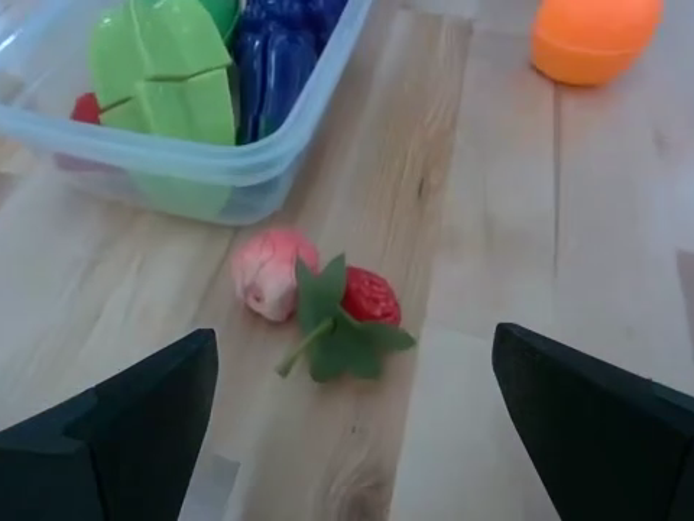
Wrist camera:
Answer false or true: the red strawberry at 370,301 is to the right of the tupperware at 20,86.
true
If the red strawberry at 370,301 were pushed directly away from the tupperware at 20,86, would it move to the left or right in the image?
right
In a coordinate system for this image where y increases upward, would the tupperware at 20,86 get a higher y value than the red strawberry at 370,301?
yes
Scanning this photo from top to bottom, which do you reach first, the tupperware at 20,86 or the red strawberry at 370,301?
the tupperware
